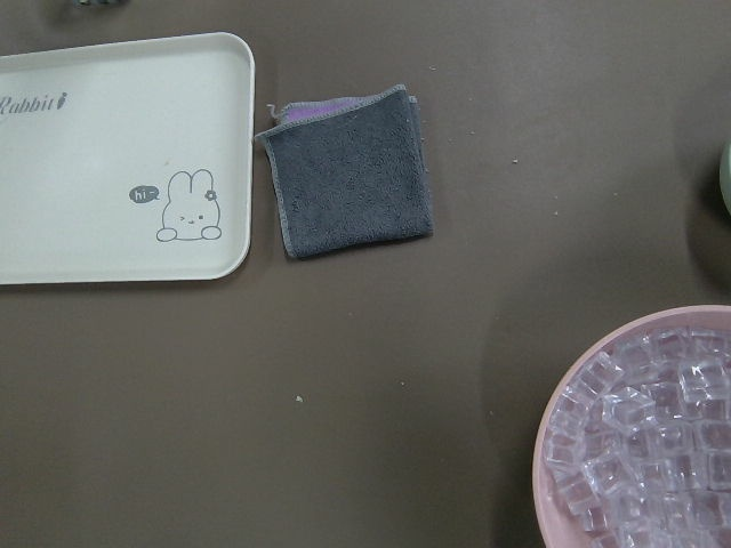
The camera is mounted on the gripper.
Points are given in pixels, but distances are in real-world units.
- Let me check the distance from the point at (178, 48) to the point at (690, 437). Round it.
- 51 centimeters.
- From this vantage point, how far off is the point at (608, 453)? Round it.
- 34 centimeters.
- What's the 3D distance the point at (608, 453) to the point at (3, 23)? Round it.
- 66 centimeters.
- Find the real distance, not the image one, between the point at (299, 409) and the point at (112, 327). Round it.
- 18 centimeters.
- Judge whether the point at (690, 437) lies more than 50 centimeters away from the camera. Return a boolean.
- False
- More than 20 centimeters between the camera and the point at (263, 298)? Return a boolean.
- True
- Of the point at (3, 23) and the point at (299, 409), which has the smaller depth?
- The point at (299, 409).
